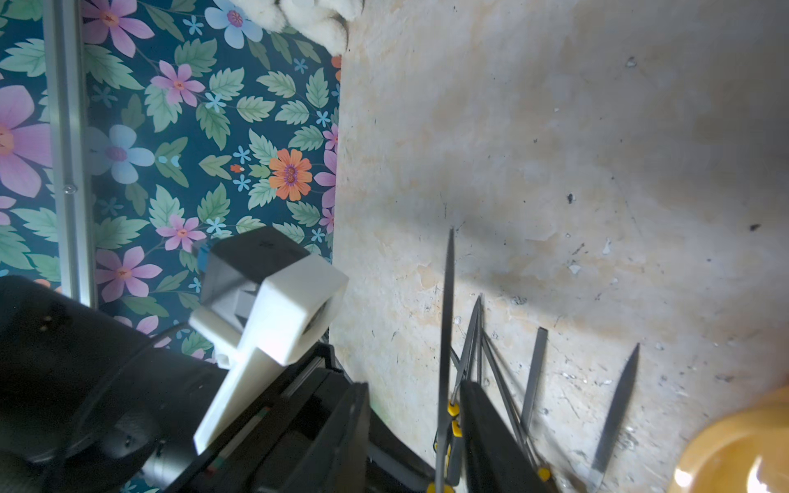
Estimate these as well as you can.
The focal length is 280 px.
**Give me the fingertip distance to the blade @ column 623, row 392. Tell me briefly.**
roughly 15.9 cm

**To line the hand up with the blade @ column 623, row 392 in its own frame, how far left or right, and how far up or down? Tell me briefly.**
It's 13.4 cm to the right and 6.8 cm down.

